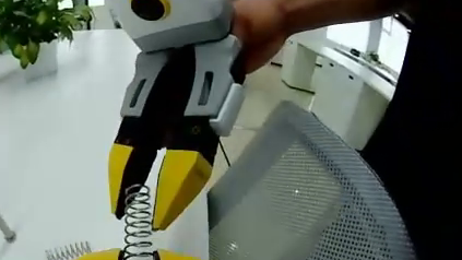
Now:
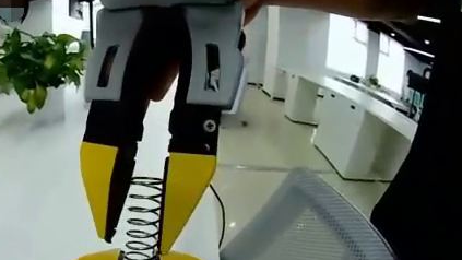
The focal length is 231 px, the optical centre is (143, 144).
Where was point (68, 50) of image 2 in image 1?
[61, 6]
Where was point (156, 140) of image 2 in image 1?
hidden
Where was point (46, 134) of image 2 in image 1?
[39, 88]
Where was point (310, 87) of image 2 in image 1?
[309, 55]
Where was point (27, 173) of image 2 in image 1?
[20, 122]
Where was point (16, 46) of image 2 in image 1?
[9, 5]
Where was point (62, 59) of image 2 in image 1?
[55, 15]
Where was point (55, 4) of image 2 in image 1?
out of view
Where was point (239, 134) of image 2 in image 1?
hidden
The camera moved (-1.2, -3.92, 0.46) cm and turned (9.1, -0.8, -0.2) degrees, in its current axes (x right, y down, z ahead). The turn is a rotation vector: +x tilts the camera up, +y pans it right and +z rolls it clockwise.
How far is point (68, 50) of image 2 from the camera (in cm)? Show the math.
Match in image 1: (61, 6)
Lens distortion: too large to triangulate
Estimated depth: about 67.0 cm
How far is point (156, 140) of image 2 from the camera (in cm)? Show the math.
Match in image 1: hidden, so can't triangulate
Estimated depth: about 62.9 cm
